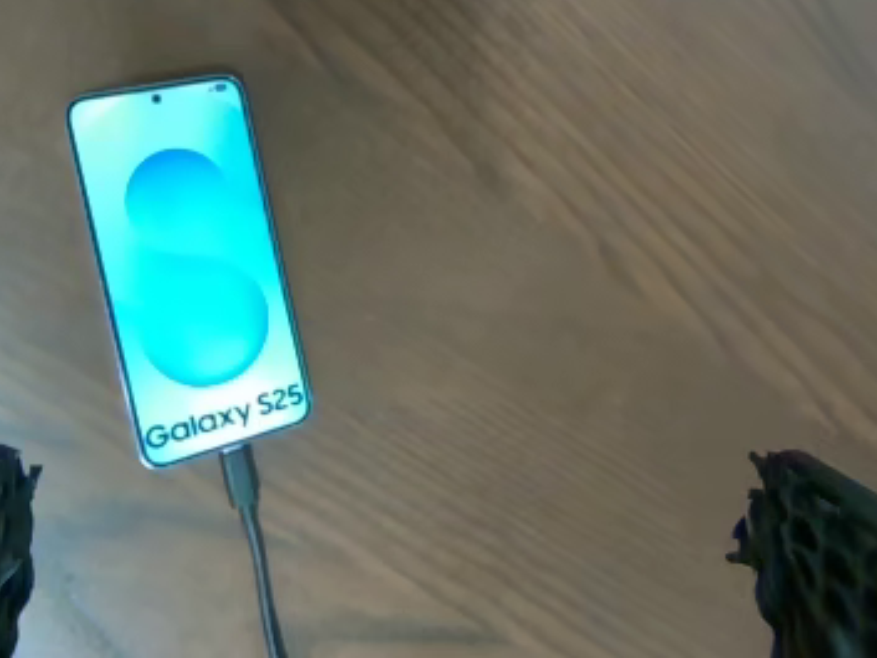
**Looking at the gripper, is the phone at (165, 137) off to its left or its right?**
left

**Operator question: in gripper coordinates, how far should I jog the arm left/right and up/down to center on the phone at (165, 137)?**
0.087 m to the left / 0.039 m down

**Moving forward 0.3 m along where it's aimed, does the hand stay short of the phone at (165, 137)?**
No

